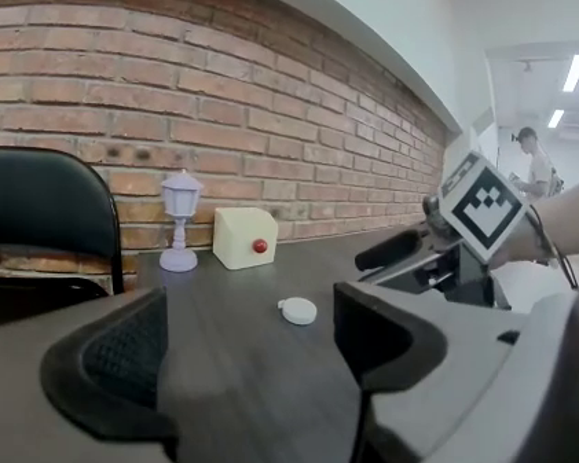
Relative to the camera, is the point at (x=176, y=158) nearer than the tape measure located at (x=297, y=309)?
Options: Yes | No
No
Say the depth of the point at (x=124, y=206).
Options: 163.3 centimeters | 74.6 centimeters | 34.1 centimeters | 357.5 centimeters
34.1 centimeters
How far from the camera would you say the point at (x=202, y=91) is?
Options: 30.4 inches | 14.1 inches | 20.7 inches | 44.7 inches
14.1 inches
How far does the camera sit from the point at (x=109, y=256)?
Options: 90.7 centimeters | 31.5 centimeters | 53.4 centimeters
31.5 centimeters
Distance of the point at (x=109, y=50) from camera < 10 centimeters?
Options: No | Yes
No
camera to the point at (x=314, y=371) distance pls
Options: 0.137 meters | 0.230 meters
0.230 meters
